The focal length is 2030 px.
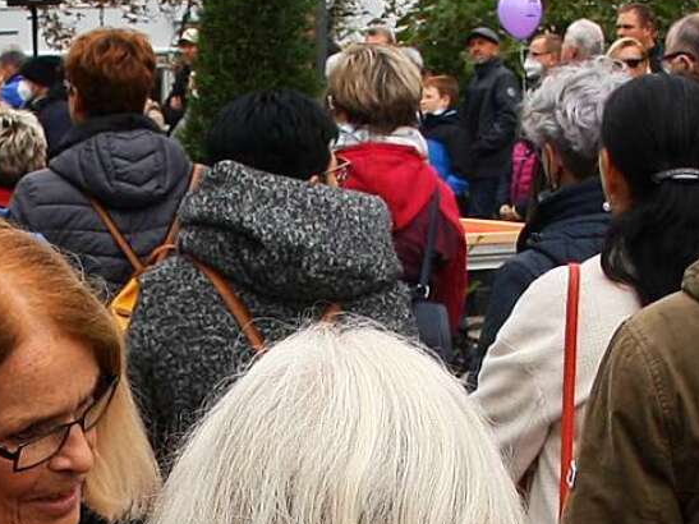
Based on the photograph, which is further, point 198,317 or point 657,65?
point 657,65

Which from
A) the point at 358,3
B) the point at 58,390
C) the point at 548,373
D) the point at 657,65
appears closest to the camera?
the point at 58,390

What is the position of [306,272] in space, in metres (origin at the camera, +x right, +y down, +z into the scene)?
(-0.09, 0.02, 4.22)

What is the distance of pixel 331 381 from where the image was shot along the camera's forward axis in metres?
1.99

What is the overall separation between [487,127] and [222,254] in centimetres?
1026

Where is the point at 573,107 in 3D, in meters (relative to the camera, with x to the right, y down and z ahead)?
(0.48, -0.33, 4.41)

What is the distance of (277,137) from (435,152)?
9.92m

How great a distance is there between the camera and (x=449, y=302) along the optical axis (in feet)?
20.1

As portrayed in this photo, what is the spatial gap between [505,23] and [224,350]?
12770 mm

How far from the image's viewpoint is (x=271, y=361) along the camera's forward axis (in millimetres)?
2040

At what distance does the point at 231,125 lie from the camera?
4.57 m

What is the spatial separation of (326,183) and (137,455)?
236cm

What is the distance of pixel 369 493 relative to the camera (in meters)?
1.90

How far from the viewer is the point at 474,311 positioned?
1208 centimetres

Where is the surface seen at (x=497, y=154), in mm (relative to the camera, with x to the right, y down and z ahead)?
(1052, -768, 14512)

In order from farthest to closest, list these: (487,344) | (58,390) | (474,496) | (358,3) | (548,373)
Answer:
(358,3) > (487,344) > (548,373) > (58,390) > (474,496)

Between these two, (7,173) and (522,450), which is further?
(7,173)

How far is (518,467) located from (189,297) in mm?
875

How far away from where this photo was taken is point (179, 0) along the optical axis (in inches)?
1350

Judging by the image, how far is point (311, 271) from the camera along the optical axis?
4.22 m

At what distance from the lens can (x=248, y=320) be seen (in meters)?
4.31

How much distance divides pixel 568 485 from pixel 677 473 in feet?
2.95

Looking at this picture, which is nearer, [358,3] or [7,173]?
[7,173]
